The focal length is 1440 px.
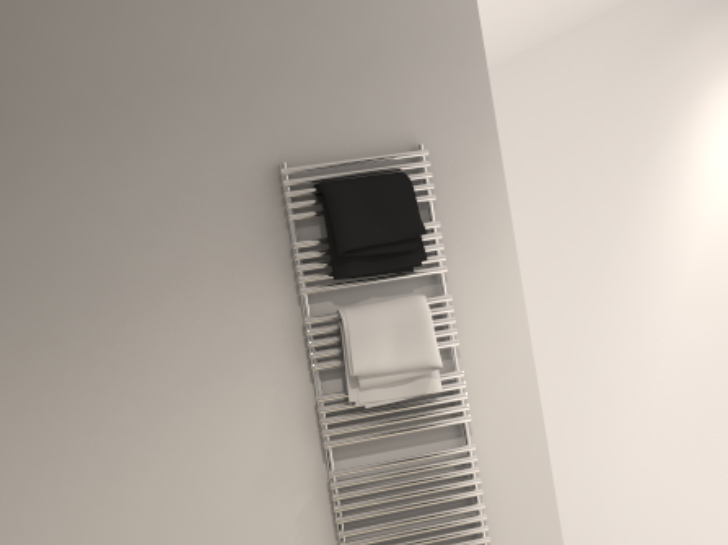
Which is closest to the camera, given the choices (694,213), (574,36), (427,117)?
(427,117)

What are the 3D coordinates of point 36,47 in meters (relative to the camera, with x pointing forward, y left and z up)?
(4.12, 0.94, 0.65)

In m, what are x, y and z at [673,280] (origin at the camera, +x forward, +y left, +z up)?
(6.23, -1.31, -0.04)

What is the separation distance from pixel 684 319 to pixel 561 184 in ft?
3.78

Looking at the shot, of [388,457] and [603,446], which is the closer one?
[388,457]

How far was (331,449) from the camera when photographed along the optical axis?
4.31 meters

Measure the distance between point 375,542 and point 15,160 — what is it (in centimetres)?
155

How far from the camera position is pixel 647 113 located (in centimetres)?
623

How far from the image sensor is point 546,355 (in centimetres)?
750

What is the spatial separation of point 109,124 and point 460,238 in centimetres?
113

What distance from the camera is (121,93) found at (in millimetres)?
4193

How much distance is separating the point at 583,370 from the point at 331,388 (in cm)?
302

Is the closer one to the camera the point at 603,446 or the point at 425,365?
the point at 425,365

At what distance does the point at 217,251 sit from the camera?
14.0 feet

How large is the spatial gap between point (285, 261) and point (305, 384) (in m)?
0.38

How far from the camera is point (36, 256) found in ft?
13.4

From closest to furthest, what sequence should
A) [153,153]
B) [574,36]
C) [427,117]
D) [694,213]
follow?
[153,153] → [427,117] → [694,213] → [574,36]

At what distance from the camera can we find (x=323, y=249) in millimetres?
4318

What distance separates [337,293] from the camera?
4.37 metres

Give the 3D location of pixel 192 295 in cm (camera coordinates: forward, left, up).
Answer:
(423, 50, -7)

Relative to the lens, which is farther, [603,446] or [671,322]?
[603,446]

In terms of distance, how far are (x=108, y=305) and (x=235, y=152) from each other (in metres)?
0.60

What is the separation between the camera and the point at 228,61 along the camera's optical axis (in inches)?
169
